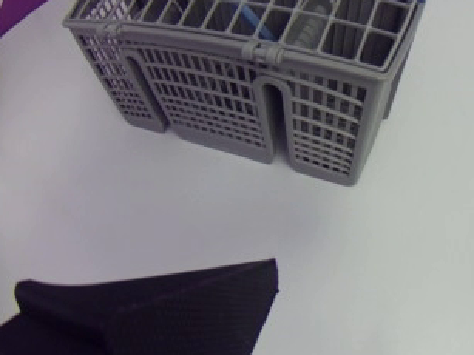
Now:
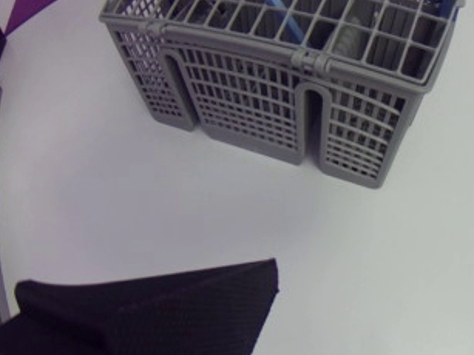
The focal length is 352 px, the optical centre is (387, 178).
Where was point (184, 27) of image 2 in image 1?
[140, 26]
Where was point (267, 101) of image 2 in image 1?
[229, 98]
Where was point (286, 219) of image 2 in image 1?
[261, 221]
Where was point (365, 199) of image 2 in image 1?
[341, 197]
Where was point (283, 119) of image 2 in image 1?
[247, 116]
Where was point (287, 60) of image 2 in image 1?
[239, 54]
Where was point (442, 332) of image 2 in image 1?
[429, 335]
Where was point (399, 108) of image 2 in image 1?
[361, 99]
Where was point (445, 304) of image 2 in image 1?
[432, 305]
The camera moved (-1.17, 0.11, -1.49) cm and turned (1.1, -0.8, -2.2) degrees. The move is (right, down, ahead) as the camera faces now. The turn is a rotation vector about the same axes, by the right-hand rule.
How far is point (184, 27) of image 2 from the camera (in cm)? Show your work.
In image 1: (140, 26)
Lens distortion: too large to triangulate
Estimated depth: about 15.9 cm
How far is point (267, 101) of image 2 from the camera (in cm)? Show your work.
In image 1: (229, 98)
Lens distortion: too large to triangulate
Estimated depth: about 20.5 cm
